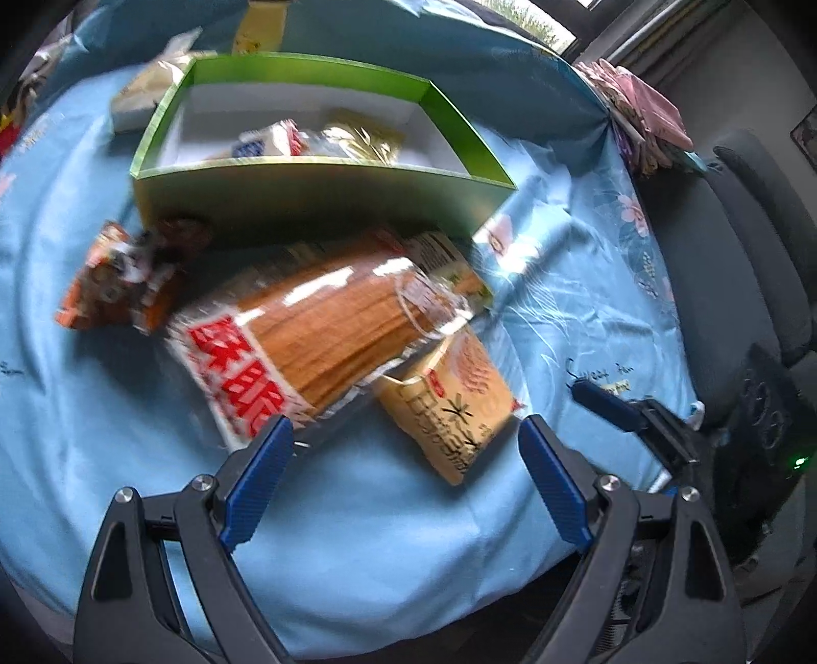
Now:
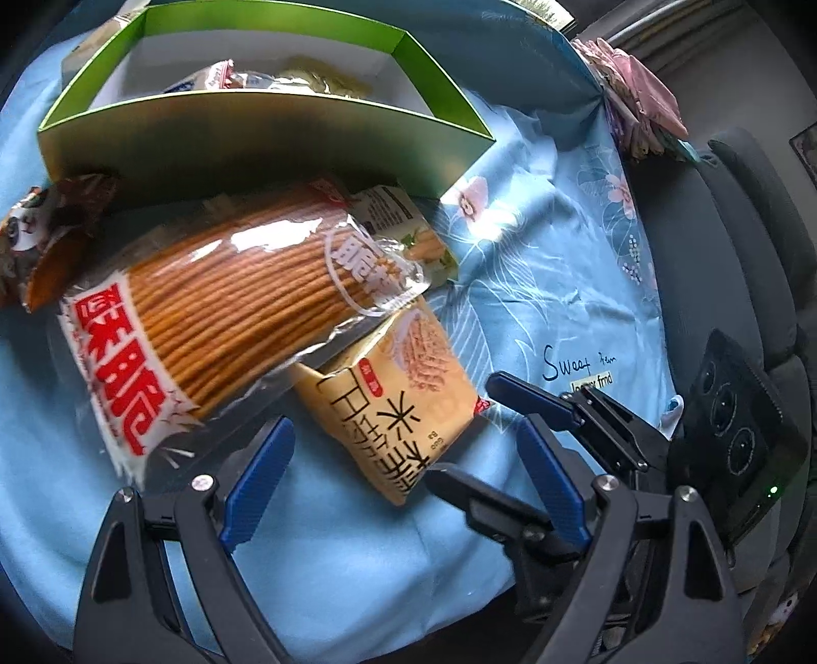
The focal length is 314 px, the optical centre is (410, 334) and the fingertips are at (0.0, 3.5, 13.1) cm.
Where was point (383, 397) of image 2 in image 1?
[445, 397]
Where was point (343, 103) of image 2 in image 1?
[393, 171]
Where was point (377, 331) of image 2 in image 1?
[438, 349]
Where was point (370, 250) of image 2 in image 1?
[429, 288]
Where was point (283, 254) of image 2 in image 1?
[367, 293]
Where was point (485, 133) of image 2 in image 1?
[508, 181]
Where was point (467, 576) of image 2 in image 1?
[510, 552]
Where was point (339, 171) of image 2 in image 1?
[392, 220]
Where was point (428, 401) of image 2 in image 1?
[477, 401]
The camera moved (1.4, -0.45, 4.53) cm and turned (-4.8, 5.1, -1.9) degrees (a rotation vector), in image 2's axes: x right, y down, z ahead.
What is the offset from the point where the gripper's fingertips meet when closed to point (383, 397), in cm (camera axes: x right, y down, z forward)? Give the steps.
Same point in image 1: (445, 397)
Lens distortion: small
Without the rotation = (445, 397) rotated by (4.8, -5.1, 1.9) degrees = (415, 370)
Parallax in x = 415 - 383 = 32 px
Pixels from centre = 415 - 410 = 5 px
Depth = (focal length * move right - pixels from centre * move ahead) / parallax = (314 * 1.4 - 5 * 4.53) / 32 = (439.6 - 22.65) / 32 = 416.95 / 32 = 13.0 cm
Right of the camera = (x - centre x) * depth / focal length = (383 - 410) * 13.0 / 314 = -1.1 cm
Down from the camera = (y - centre y) * depth / focal length = (397 - 334) * 13.0 / 314 = 2.6 cm
Offset = (right, down, depth) - fingertips = (-1.1, 2.6, 13.0) - (0.0, 3.5, 13.1) = (-1.1, -0.9, -0.1) cm
Between the fingers? yes
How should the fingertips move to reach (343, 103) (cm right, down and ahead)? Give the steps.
Same point in image 1: (393, 171)
Lens distortion: too large to triangulate
Estimated depth ~ 11.7 cm
Right of the camera ~ -3.2 cm
Down from the camera ~ -11.0 cm
Offset = (right, down, depth) - fingertips = (-3.2, -11.0, 11.7) - (0.0, 3.5, 13.1) = (-3.2, -14.5, -1.4) cm
Between the fingers? no
